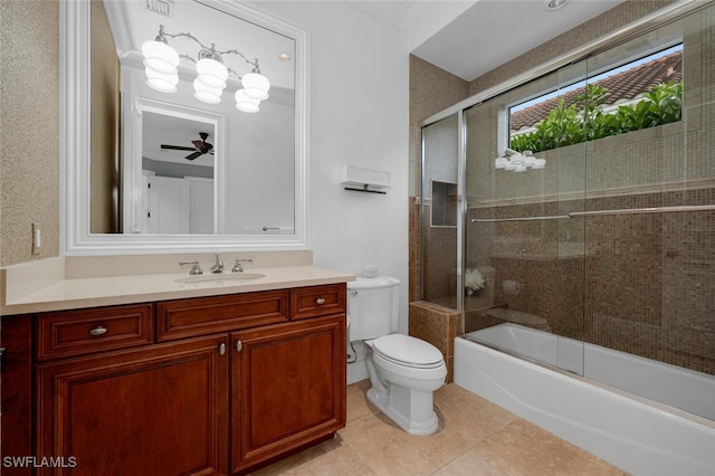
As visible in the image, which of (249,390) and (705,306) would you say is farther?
(705,306)

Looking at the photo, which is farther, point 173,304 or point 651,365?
point 651,365

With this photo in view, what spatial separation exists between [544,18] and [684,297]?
80.8 inches

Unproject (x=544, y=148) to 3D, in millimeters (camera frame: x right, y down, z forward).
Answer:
(1411, -678, 2252)

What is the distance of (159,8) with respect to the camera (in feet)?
5.16

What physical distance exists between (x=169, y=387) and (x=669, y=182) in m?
2.80

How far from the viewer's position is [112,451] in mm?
997

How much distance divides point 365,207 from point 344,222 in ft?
0.73

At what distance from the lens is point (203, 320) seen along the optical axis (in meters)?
1.15

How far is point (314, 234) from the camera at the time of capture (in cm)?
202

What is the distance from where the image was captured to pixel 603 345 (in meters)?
2.06

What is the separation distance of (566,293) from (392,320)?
4.22 feet

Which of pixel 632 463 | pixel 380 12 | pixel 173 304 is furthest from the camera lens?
pixel 380 12

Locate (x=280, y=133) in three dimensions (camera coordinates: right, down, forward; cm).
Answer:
(-49, -67, 190)

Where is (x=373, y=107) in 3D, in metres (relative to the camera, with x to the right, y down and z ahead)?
(0.12, -1.00, 2.30)

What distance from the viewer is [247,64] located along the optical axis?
5.94 feet

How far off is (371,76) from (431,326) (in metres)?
1.98

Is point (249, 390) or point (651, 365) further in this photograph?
point (651, 365)

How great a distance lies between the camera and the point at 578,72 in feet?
6.21

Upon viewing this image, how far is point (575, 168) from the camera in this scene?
6.84 feet

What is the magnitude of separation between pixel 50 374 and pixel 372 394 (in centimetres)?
161

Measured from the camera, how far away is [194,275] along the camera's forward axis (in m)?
1.52

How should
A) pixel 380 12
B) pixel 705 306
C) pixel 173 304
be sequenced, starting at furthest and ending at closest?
pixel 380 12 → pixel 705 306 → pixel 173 304
